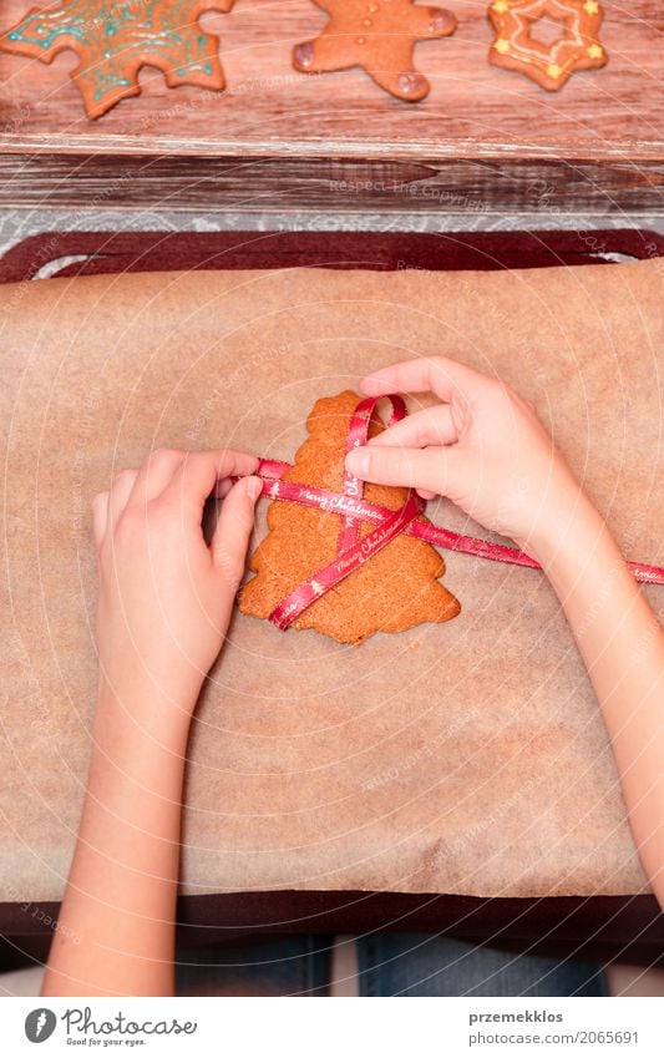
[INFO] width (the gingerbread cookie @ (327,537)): 10.5 cm
